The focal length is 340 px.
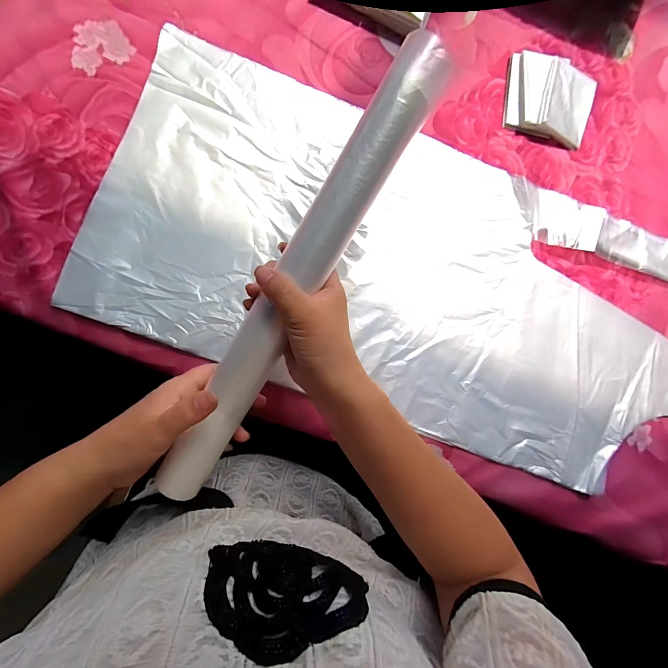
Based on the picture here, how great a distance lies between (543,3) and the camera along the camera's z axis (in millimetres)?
395

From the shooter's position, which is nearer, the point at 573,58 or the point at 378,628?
the point at 378,628

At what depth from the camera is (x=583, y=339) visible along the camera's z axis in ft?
1.25

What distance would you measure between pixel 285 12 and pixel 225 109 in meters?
0.13

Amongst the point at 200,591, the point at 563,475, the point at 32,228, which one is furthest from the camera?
the point at 563,475

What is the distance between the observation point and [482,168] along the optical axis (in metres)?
0.38

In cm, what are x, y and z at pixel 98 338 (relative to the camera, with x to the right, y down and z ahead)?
(-23.4, 0.5, 33.3)

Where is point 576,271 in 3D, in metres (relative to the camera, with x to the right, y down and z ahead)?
(0.278, -0.071, 0.384)

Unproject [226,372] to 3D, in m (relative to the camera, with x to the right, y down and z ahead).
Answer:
(-0.084, 0.030, 0.262)

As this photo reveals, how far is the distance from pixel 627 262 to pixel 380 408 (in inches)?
14.18

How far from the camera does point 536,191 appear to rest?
377mm

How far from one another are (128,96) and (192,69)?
0.07 metres

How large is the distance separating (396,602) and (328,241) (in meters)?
0.29

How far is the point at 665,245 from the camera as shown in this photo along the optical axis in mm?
387

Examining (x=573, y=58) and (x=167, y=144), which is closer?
(x=167, y=144)

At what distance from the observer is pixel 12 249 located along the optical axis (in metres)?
0.32

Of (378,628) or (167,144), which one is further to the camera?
(167,144)

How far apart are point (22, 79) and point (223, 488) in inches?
17.60

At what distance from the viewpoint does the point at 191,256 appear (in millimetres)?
344

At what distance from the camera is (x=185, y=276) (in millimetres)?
344

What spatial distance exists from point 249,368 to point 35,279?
9.70 inches

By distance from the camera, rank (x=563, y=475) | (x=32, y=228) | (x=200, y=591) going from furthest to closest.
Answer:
(x=563, y=475) > (x=32, y=228) > (x=200, y=591)

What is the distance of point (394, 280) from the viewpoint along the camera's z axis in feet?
1.20
